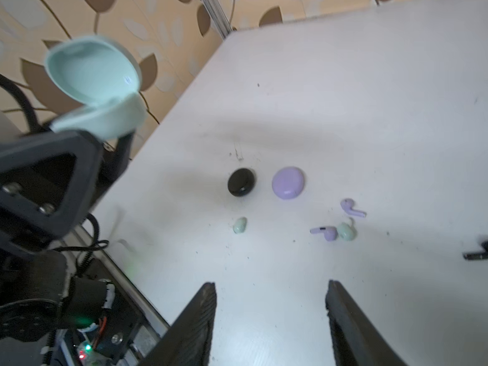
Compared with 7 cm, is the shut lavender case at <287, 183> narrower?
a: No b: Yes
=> b: Yes
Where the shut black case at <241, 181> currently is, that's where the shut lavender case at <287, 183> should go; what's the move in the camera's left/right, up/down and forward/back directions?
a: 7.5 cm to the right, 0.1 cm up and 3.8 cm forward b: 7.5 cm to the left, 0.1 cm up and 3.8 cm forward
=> b: 7.5 cm to the left, 0.1 cm up and 3.8 cm forward
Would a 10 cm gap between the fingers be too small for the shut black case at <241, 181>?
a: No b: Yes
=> a: No
